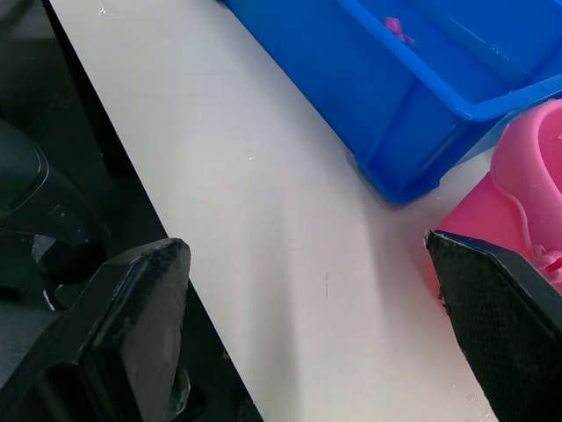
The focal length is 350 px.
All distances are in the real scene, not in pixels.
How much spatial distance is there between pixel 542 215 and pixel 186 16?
13.04 inches

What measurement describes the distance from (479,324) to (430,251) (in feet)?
0.095

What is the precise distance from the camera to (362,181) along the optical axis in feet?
0.849

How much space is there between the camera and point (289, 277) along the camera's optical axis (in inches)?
8.20

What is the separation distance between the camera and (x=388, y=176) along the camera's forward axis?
0.244m

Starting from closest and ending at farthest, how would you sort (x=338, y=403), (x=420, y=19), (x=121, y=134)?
(x=338, y=403) → (x=121, y=134) → (x=420, y=19)

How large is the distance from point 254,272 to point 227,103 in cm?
14.4

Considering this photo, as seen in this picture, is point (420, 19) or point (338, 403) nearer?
point (338, 403)

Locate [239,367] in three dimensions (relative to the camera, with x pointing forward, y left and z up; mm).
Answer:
(176, 21, -81)

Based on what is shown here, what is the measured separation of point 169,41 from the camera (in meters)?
0.305

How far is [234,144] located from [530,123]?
0.179 m

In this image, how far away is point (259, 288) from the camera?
0.201 metres

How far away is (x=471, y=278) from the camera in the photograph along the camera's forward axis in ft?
0.256

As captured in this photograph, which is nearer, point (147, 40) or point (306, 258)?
point (306, 258)

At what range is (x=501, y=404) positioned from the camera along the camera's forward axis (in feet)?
0.225

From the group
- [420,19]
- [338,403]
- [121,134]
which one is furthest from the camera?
[420,19]

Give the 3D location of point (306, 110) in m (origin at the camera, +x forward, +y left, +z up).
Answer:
(0.290, -0.021, 0.083)

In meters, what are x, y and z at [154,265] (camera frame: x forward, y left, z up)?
(0.075, 0.027, -0.012)

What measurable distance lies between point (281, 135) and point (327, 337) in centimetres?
15.1

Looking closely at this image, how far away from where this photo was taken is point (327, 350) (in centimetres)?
18.9

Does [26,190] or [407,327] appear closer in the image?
[407,327]

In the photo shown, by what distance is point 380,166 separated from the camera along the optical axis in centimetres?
24.8

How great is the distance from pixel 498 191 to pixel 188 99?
8.71 inches
